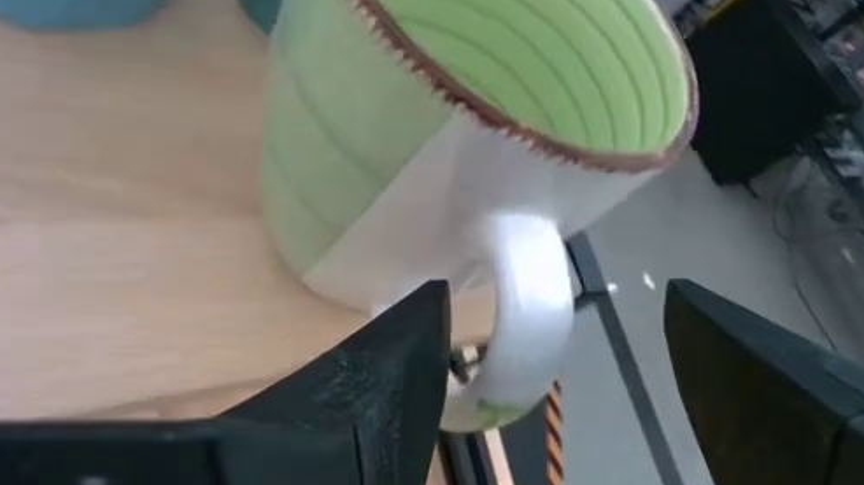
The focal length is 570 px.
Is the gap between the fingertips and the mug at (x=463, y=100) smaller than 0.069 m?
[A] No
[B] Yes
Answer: B
